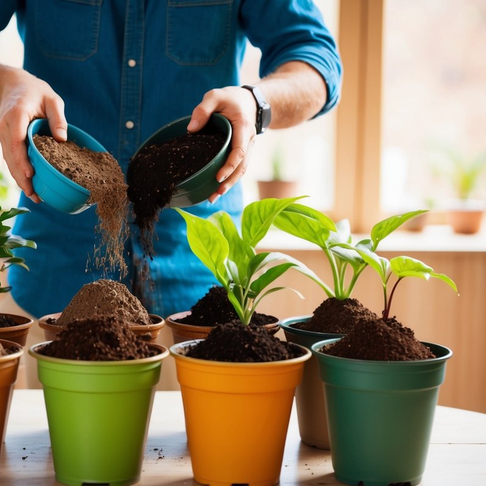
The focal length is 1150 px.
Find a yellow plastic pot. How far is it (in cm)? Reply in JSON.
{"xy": [236, 417], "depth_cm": 121.5}
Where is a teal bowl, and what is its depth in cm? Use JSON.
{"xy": [204, 174], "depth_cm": 141.2}
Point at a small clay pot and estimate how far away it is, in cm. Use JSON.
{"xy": [137, 328], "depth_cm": 135.0}
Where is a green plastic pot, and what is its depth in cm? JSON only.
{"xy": [380, 416], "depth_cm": 121.7}
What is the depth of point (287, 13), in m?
1.766
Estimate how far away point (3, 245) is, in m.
1.414
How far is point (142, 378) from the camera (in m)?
1.211
